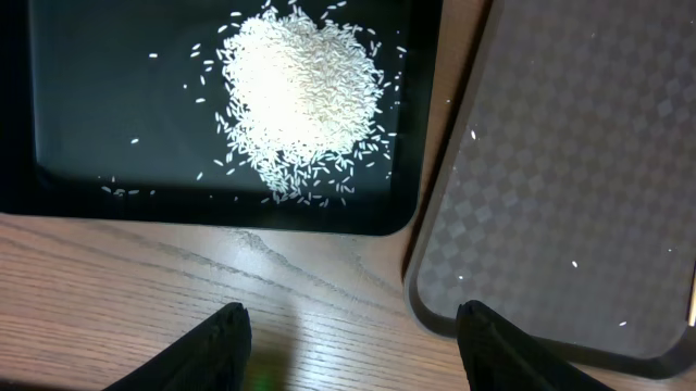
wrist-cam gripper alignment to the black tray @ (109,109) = 16.5 cm left, 2.0 cm up
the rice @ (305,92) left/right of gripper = left
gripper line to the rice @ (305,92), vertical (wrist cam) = 2.8 cm up
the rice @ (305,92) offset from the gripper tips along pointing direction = 18.8 cm
